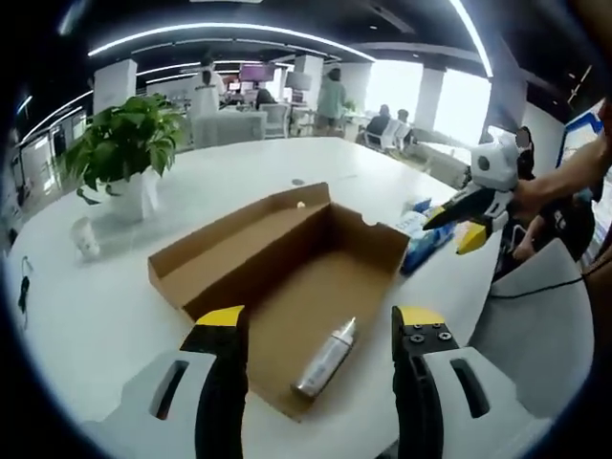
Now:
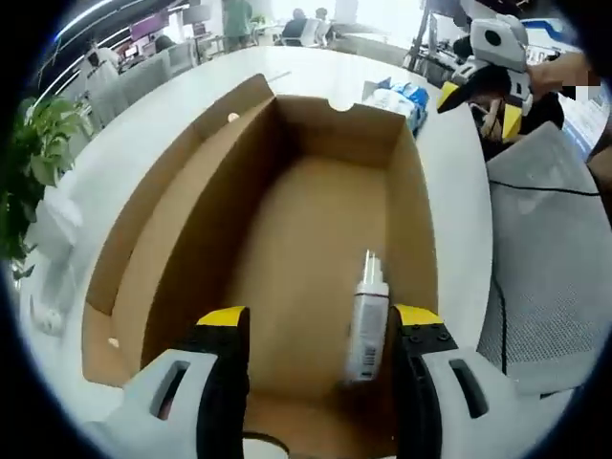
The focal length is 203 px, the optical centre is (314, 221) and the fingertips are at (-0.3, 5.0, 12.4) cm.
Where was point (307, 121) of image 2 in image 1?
[345, 226]
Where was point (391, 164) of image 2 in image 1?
[393, 270]
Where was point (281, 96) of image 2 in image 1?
[334, 203]
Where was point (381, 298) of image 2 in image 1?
[345, 345]
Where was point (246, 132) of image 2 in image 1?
[303, 222]
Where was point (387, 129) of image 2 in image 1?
[396, 245]
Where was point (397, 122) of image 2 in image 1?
[404, 242]
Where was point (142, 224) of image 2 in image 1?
[205, 247]
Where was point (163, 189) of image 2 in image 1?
[232, 233]
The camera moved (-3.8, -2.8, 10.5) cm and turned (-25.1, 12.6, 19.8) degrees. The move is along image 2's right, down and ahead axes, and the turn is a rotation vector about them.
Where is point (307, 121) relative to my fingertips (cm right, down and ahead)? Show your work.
In image 1: (345, 226)
Lens distortion: too large to triangulate
Depth by eye ≈ 22.0 cm
Right of the camera ≈ -0.9 cm
Down from the camera ≈ -11.8 cm
Offset = (right, down, depth) - fingertips = (-0.9, -11.8, 22.0) - (-0.3, 5.0, 12.4) = (-0.6, -16.8, 9.6) cm
Is that point where the fingertips would close? no
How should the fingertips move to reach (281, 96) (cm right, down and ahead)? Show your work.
In image 1: (334, 203)
Lens distortion: too large to triangulate
Depth by eye ≈ 19.8 cm
Right of the camera ≈ -3.8 cm
Down from the camera ≈ -14.4 cm
Offset = (right, down, depth) - fingertips = (-3.8, -14.4, 19.8) - (-0.3, 5.0, 12.4) = (-3.5, -19.4, 7.4) cm
Is that point where the fingertips would close? no
